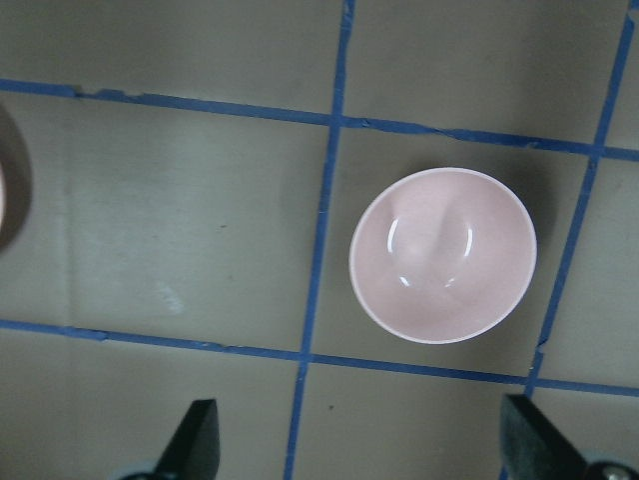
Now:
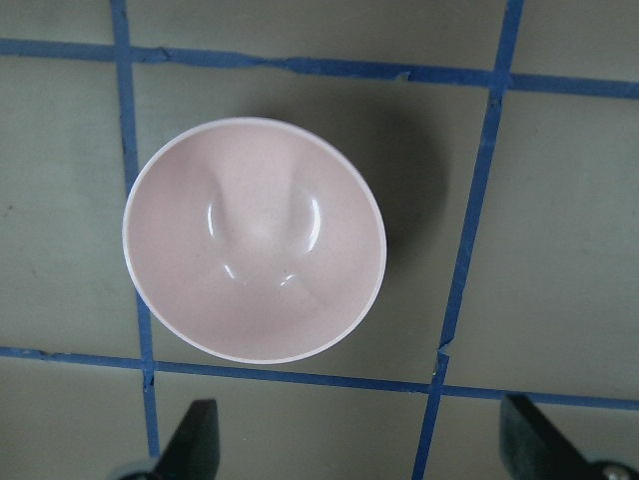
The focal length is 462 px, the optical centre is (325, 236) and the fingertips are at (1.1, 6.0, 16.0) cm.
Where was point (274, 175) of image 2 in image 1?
[433, 209]
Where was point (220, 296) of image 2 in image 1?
[387, 294]
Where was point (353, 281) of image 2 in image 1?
[494, 291]
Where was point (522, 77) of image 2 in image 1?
[612, 149]
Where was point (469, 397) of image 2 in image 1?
[556, 389]
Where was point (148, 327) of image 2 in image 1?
[311, 326]
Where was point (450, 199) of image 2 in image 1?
[555, 232]
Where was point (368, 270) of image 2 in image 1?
[511, 282]
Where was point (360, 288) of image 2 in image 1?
[500, 297]
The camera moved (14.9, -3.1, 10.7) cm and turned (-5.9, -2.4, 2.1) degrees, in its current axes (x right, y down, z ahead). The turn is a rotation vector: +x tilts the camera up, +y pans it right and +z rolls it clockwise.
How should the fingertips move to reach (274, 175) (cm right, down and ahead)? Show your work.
Match in image 1: (433, 209)
Lens distortion: small
Corrected for the turn = (433, 209) rotated by (5.9, 2.4, -2.1) degrees = (453, 156)
Parallax in x = 453 - 274 = 179 px
Pixels from centre = 453 - 325 = 128 px
Depth = (focal length * move right - pixels from centre * move ahead) / parallax = (462 * 14.9 - 128 * 10.7) / 179 = (6883.8 - 1369.6) / 179 = 5514.2 / 179 = 30.8 cm
Right of the camera = (x - centre x) * depth / focal length = (274 - 325) * 30.8 / 462 = -3.4 cm
Down from the camera = (y - centre y) * depth / focal length = (175 - 236) * 30.8 / 462 = -4.1 cm
Offset = (right, down, depth) - fingertips = (-3.4, -4.1, 30.8) - (1.1, 6.0, 16.0) = (-4.5, -10.1, 14.8) cm
Between the fingers? no
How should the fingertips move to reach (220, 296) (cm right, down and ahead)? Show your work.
Match in image 1: (387, 294)
Lens distortion: small
Corrected for the turn = (387, 294) rotated by (5.9, 2.4, -2.1) degrees = (408, 244)
Parallax in x = 408 - 220 = 188 px
Pixels from centre = 408 - 325 = 83 px
Depth = (focal length * move right - pixels from centre * move ahead) / parallax = (462 * 14.9 - 83 * 10.7) / 188 = (6883.8 - 888.1) / 188 = 5995.7 / 188 = 31.9 cm
Right of the camera = (x - centre x) * depth / focal length = (220 - 325) * 31.9 / 462 = -7.2 cm
Down from the camera = (y - centre y) * depth / focal length = (296 - 236) * 31.9 / 462 = 4.1 cm
Offset = (right, down, depth) - fingertips = (-7.2, 4.1, 31.9) - (1.1, 6.0, 16.0) = (-8.3, -1.9, 15.9) cm
Between the fingers? no
